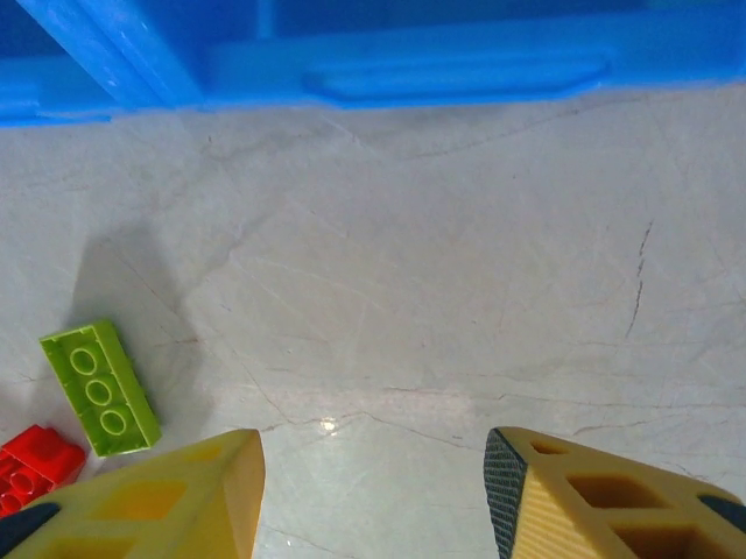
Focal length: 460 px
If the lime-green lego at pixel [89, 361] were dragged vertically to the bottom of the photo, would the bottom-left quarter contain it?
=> Yes.
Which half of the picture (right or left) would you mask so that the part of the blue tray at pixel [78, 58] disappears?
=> Left.
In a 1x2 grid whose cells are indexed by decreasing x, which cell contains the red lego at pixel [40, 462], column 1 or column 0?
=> Column 1.
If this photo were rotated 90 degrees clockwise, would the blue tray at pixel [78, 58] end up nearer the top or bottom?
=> Top.
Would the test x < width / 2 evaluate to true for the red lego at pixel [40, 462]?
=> Yes.
